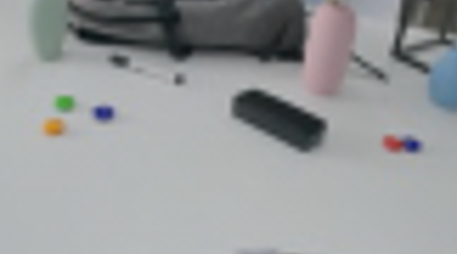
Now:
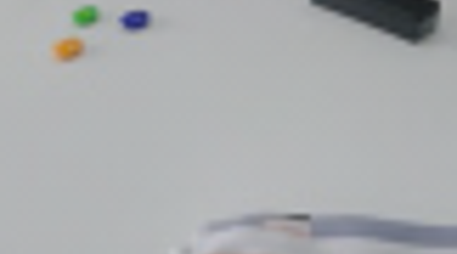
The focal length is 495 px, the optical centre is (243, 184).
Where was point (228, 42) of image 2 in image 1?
[171, 139]
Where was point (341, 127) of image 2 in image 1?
[244, 205]
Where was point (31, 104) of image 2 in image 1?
[28, 165]
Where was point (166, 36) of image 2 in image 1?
[126, 129]
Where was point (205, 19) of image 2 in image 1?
[154, 120]
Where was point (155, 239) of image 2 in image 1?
out of view
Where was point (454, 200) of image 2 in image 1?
out of view
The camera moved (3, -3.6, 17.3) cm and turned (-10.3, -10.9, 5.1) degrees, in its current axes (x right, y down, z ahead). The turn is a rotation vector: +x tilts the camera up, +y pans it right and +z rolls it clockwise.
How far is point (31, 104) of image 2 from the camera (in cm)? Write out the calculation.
Same point in image 1: (28, 165)
Lens distortion: too large to triangulate
Depth by eye ≈ 38.7 cm
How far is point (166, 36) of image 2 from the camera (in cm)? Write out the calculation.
Same point in image 1: (126, 129)
Lens distortion: too large to triangulate
Depth by eye ≈ 45.6 cm
